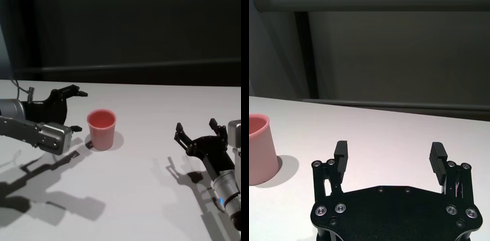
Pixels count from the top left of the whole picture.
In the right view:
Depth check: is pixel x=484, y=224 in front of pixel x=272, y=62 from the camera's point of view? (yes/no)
Yes
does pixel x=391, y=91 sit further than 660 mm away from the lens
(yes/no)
Yes
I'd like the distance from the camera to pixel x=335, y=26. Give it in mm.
841 mm
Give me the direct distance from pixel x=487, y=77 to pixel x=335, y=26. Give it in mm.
699 mm
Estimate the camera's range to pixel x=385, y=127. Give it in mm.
409 mm
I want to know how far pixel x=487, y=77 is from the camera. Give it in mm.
866 mm
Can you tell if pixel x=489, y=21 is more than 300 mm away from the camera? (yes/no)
Yes
